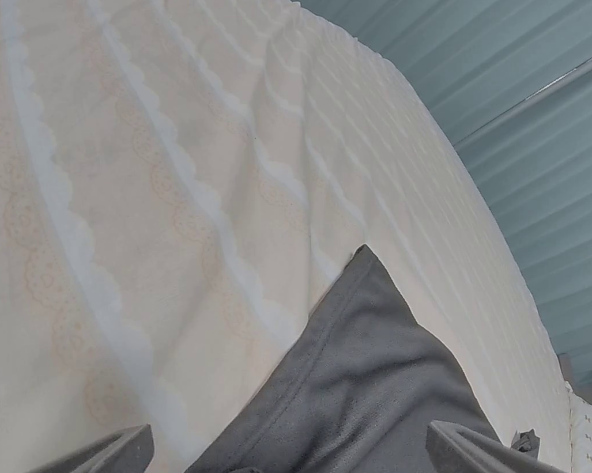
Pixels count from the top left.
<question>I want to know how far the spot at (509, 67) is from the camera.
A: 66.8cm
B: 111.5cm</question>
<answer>B</answer>
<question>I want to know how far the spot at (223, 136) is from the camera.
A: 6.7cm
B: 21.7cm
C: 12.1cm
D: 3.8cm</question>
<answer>B</answer>
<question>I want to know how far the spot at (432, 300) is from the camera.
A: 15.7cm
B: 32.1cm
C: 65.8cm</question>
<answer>B</answer>
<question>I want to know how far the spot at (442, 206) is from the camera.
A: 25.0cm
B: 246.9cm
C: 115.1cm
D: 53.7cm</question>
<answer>D</answer>
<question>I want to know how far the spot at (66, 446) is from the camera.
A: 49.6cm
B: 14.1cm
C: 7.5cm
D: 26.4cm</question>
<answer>C</answer>
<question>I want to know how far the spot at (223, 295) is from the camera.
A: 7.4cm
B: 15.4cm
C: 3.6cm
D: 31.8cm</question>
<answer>B</answer>
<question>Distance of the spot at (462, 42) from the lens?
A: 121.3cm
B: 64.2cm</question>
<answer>A</answer>
